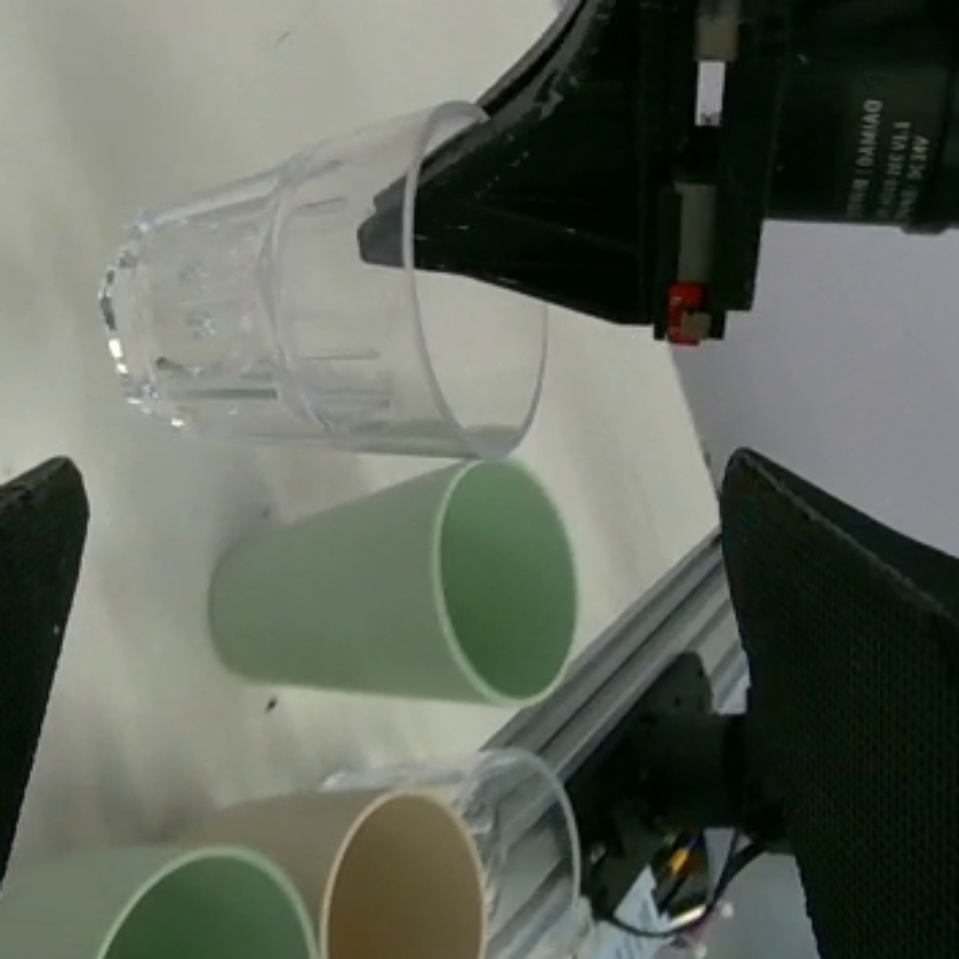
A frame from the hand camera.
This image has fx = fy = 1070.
Would a leftward swipe starting at the mint-green cup @ (429, 589), as seen by the camera, head toward the mint green cup @ (260, 944)? yes
If I put my fingers on the right side of the mint-green cup @ (429, 589), from the camera's view, are they between the mint-green cup @ (429, 589) and the mint green cup @ (260, 944)? no
If a scanner read this picture from top to bottom, which of the mint-green cup @ (429, 589) or the mint green cup @ (260, 944) would get scanned first? the mint-green cup
Taking image rows numbered from the top, is the row of the mint green cup @ (260, 944) minus the row of the mint-green cup @ (429, 589) negative or positive? positive
